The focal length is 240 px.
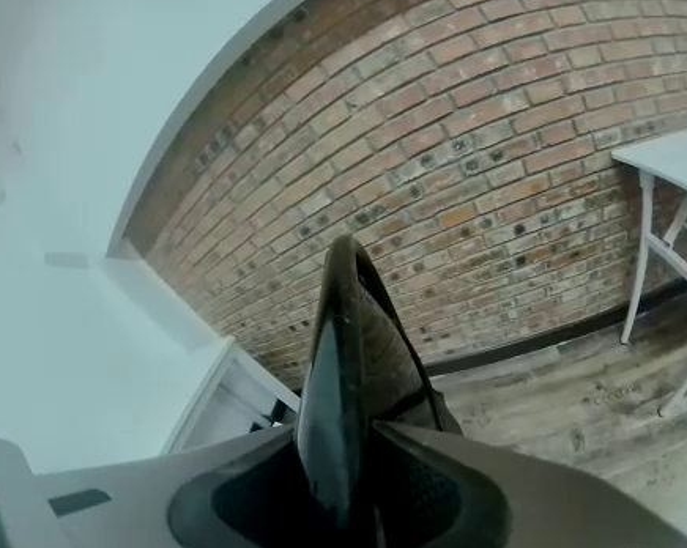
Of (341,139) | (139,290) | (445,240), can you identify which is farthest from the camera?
(139,290)

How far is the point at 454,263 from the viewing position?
74.5cm

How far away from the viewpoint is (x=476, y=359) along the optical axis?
93.7 centimetres

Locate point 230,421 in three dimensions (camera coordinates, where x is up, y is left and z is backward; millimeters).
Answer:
(-883, 693, -1196)

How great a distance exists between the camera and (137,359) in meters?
0.867

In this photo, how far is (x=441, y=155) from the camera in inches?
23.18

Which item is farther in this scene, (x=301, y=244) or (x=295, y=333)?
(x=295, y=333)

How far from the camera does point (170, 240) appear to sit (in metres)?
0.930

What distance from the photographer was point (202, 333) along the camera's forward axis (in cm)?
117.7

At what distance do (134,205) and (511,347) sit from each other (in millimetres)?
1678

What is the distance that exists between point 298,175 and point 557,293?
98.1cm

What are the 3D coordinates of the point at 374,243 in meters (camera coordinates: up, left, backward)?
(0.100, -0.099, -0.768)

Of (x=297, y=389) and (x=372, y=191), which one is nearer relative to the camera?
(x=372, y=191)

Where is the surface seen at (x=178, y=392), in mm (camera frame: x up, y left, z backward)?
(-444, 641, -735)

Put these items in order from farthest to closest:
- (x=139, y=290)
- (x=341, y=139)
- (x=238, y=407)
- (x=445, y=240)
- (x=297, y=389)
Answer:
(x=297, y=389) > (x=238, y=407) > (x=139, y=290) > (x=445, y=240) > (x=341, y=139)

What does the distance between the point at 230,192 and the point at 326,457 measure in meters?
0.865

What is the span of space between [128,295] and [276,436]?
1336 mm

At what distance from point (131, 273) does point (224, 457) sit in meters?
1.379

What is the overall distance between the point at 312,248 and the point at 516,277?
2.329ft

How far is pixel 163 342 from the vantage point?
995 mm

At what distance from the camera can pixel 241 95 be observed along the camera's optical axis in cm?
58.7

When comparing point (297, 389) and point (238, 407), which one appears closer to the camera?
point (238, 407)

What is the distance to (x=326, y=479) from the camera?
0.226 ft
